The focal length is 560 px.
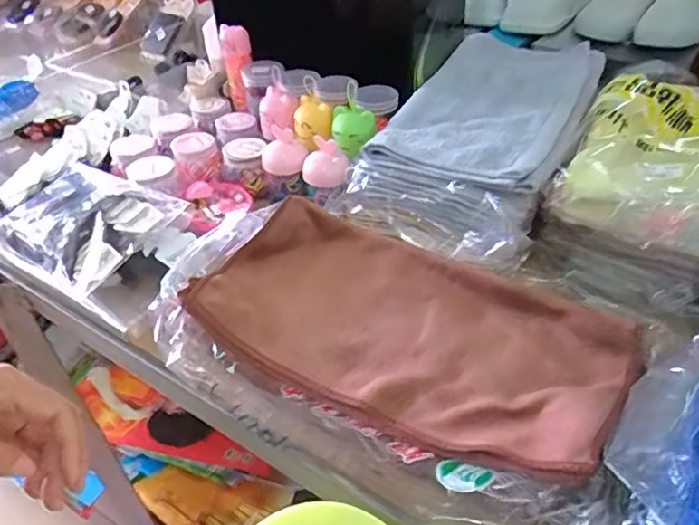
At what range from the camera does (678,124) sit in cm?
55.1

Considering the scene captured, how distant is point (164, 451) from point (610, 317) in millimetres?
826

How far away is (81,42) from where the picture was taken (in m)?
1.117

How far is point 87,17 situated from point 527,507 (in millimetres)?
1223

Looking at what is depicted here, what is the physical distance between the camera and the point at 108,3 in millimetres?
1155

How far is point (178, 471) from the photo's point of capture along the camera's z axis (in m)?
0.969

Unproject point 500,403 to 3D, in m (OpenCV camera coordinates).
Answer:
(0.110, 0.103, 0.408)

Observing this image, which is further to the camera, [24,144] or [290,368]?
[24,144]

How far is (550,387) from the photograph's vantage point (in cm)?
41.2

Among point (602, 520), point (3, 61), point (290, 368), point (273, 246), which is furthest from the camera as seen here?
point (3, 61)

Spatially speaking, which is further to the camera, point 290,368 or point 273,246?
point 273,246

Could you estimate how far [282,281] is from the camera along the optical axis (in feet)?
1.726

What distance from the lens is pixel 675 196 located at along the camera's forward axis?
452mm

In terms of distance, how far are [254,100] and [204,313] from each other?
0.385 meters

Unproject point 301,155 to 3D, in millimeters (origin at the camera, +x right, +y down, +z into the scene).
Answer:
(-54, -122, 636)

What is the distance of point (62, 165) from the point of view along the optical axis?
675mm

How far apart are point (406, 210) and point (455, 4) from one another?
1.302ft

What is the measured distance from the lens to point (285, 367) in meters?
0.445

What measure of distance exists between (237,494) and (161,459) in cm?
15.9

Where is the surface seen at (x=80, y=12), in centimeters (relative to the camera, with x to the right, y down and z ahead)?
(-55.7, -51.8, 115.9)

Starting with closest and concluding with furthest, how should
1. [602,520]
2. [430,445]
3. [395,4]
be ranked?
[602,520]
[430,445]
[395,4]

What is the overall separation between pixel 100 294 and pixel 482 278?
0.379 meters

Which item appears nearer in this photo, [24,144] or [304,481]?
[304,481]
